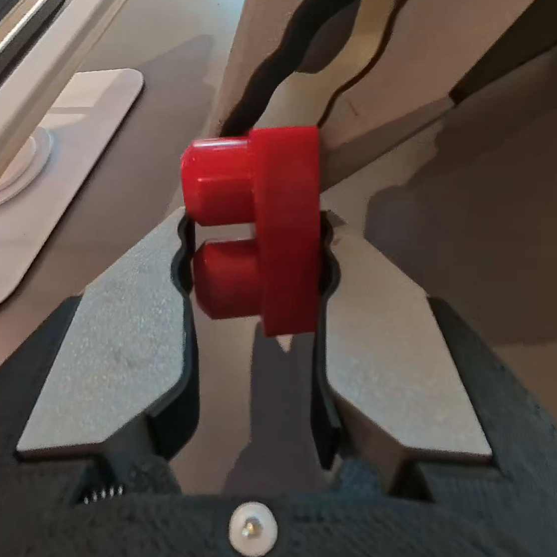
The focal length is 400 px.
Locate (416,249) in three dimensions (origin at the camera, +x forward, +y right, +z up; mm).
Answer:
(183, 61, 15)

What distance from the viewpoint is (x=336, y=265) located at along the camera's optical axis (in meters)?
0.10

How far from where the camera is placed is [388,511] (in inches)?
2.16

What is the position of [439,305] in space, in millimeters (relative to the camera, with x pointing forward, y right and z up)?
(94, 36, -5)

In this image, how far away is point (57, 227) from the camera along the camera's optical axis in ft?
0.84

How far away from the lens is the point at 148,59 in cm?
32.6

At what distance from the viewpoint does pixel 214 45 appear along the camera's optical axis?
1.009 feet

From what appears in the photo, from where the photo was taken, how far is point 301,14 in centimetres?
11.0

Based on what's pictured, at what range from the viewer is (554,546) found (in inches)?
2.23

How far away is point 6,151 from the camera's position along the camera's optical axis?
171mm

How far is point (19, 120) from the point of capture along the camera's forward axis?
170 mm

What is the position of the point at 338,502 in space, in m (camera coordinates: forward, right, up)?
(0.055, 0.007, -0.028)
